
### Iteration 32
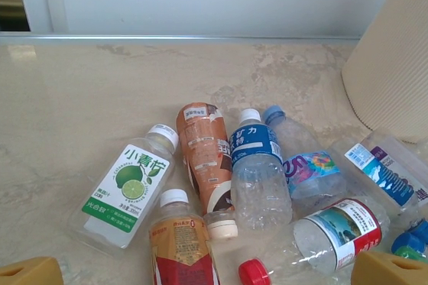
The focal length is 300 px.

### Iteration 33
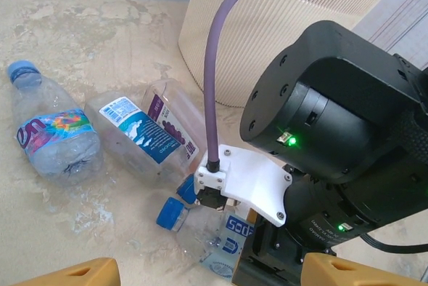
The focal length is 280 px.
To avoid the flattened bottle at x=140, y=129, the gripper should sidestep right.
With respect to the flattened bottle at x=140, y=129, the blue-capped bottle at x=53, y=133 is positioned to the left in the frame.
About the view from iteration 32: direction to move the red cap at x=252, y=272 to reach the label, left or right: left
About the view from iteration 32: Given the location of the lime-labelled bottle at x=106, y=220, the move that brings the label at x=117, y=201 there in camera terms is 0.7 centimetres to the left, 1.6 centimetres down and 1.4 centimetres back.
